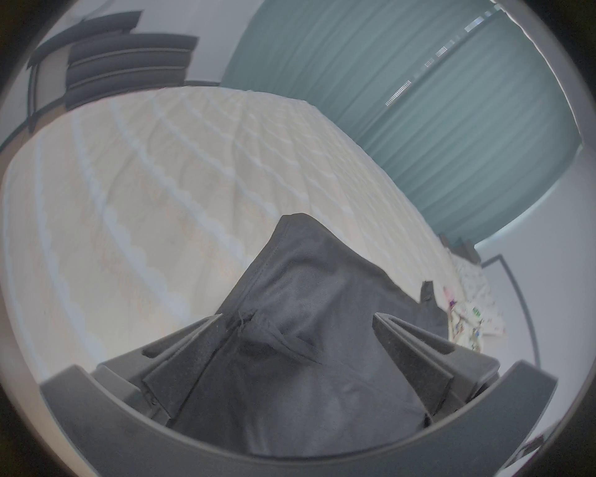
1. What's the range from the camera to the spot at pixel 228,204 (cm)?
That's 18.3 centimeters.
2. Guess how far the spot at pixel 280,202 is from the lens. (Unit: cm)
It's roughly 23.5 centimeters from the lens.
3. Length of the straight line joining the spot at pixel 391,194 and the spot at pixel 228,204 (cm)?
78.5 centimeters
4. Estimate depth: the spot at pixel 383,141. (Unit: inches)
Close to 44.5 inches.
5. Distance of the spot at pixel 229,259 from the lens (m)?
I'd estimate 0.154 meters.
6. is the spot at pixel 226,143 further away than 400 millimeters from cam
no
